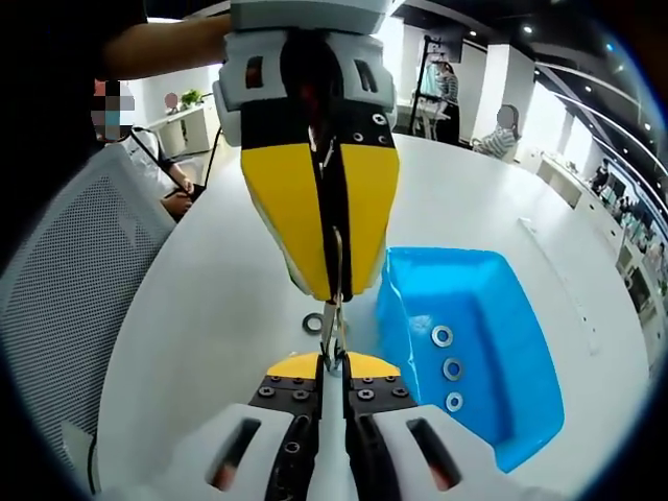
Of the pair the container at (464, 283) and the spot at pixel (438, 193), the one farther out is the spot at pixel (438, 193).
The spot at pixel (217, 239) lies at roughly 228 mm from the camera.
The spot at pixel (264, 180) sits 56 mm from the camera.
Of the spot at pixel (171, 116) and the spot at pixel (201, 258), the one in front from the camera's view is the spot at pixel (201, 258).
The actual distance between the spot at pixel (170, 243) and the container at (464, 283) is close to 331 mm.
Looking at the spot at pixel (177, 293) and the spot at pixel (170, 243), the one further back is the spot at pixel (170, 243).
